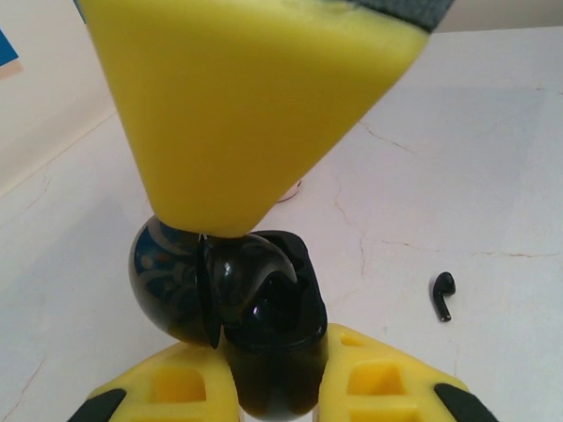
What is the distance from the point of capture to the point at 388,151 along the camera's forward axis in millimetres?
385

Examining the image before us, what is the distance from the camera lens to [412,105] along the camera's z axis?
1.440 ft

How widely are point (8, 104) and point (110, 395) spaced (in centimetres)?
59.2

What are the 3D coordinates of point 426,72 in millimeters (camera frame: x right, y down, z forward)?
(194, -185, 492)

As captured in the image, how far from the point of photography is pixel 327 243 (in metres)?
0.31

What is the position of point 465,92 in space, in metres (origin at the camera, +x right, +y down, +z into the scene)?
(0.217, -0.139, 0.435)

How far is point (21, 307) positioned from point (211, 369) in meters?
0.35

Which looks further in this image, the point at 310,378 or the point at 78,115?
the point at 78,115

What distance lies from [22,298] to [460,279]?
0.38 m

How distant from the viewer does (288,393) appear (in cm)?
7.0

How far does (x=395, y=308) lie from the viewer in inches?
10.03

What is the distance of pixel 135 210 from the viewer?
39.9 centimetres

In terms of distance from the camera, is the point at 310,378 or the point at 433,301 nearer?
the point at 310,378

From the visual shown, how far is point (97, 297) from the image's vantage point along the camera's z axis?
31.8 centimetres

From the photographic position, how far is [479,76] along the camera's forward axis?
45.6 cm

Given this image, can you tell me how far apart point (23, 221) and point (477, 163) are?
1.638 feet
